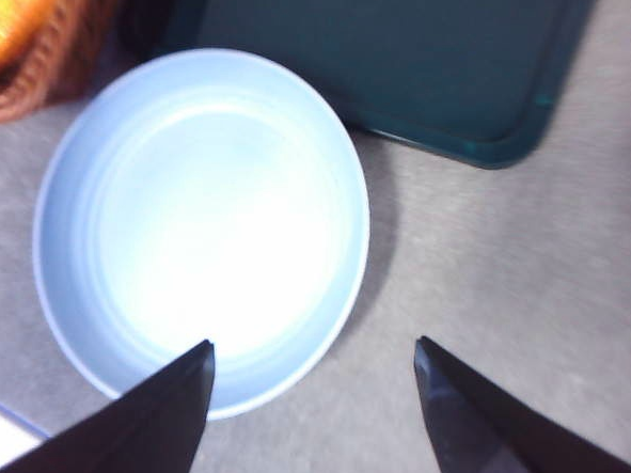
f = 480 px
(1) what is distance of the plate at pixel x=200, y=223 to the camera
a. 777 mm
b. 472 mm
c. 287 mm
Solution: c
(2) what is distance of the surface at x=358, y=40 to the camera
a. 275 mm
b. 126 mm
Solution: a
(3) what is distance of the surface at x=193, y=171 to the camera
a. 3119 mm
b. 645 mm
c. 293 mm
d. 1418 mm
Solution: c
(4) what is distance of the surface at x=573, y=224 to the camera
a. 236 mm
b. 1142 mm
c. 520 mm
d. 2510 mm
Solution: a
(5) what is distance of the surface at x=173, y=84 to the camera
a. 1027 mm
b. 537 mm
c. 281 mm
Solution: c
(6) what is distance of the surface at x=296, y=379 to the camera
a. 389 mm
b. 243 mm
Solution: b
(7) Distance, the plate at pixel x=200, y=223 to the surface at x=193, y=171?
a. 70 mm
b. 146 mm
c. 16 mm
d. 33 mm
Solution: d
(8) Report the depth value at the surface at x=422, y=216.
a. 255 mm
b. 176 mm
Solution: a
